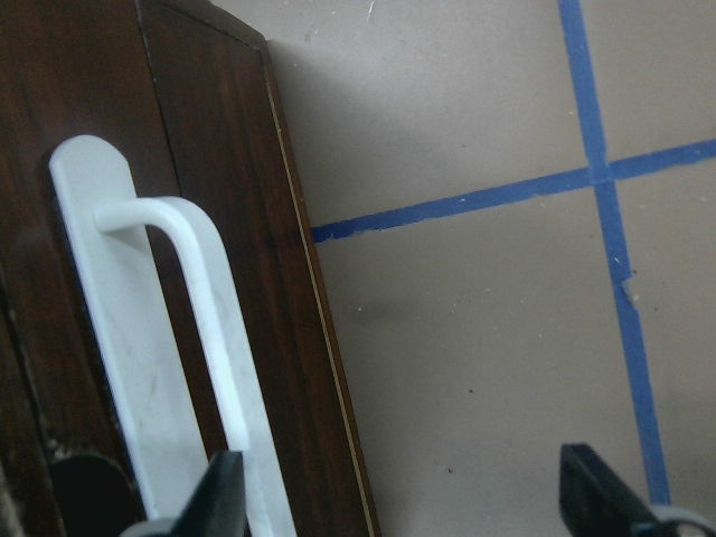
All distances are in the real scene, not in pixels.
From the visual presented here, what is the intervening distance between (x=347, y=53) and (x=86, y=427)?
0.229 metres

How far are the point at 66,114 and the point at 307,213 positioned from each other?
0.163 m

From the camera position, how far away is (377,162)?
292mm

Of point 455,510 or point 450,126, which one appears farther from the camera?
point 455,510

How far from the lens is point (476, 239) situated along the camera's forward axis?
0.926 ft

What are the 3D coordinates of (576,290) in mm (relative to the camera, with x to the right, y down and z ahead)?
(111, 13, 271)

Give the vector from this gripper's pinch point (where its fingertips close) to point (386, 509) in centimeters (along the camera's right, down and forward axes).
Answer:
(0.3, 9.3, 16.4)

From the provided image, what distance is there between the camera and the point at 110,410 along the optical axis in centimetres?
14.8

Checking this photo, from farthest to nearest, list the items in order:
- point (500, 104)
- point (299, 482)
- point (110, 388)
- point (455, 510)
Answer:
point (455, 510) → point (500, 104) → point (299, 482) → point (110, 388)

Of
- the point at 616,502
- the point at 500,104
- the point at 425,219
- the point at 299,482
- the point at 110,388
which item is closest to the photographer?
the point at 616,502

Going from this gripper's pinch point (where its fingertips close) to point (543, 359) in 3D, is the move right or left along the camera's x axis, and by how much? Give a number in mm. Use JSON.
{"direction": "right", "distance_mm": 86}

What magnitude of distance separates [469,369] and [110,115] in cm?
21.9

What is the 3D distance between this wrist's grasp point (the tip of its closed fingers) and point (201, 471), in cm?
6.6

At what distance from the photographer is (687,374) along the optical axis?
0.261 meters

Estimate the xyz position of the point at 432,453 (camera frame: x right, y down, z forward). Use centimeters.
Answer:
(4.0, 11.3, 30.9)

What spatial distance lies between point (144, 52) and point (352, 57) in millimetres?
126

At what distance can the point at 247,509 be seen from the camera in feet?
0.495

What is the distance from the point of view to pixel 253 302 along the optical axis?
0.234 metres

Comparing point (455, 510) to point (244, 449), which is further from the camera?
point (455, 510)

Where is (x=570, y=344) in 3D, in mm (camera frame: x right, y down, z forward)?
(110, 42, 276)

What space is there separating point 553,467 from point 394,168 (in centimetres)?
18.9

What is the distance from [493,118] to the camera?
0.886 feet

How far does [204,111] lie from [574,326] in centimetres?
21.2

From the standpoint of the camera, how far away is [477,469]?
0.992 feet

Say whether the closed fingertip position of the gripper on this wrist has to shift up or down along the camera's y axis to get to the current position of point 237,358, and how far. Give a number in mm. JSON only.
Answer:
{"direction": "up", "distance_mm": 33}

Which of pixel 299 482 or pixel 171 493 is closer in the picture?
pixel 171 493

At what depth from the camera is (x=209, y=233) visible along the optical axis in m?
0.152
